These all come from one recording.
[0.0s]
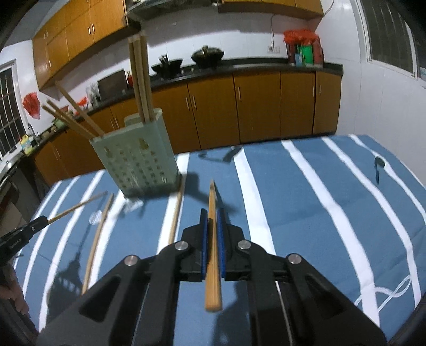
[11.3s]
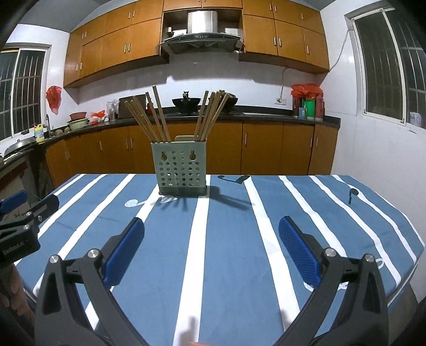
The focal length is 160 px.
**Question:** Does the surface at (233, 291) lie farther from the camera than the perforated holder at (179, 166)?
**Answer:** no

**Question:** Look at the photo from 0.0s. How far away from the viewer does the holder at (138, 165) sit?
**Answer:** about 26 cm

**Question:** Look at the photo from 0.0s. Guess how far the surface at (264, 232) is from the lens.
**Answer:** about 21 cm

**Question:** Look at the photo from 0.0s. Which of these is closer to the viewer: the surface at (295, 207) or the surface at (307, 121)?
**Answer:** the surface at (295, 207)

